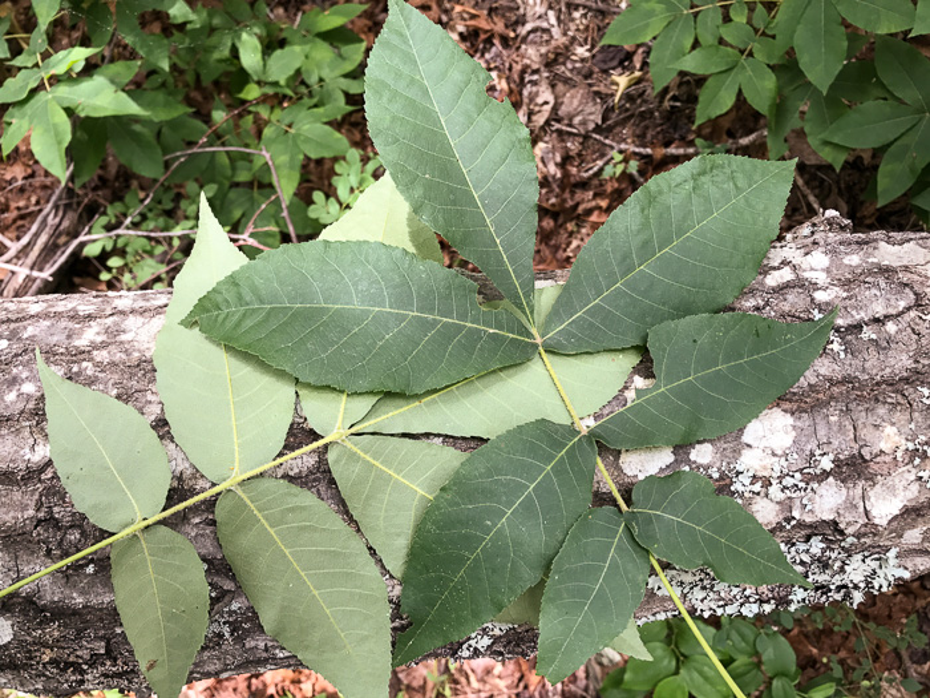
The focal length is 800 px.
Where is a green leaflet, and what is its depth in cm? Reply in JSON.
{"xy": [359, 318], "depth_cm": 30.1}
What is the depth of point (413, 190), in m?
0.304
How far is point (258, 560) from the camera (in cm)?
31.0
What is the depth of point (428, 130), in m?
0.305
